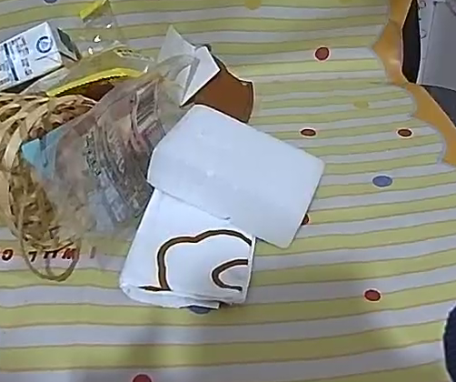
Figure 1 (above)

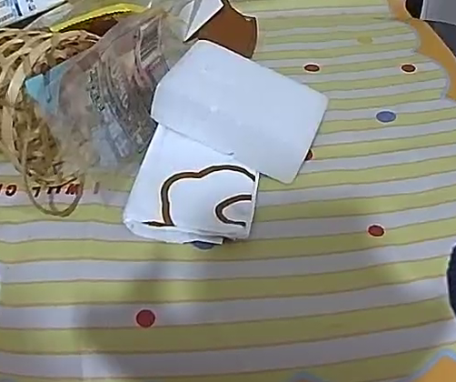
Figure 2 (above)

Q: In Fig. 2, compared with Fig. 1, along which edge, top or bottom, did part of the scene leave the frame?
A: Top
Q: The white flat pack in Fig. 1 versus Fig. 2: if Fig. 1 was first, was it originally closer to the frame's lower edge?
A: Yes
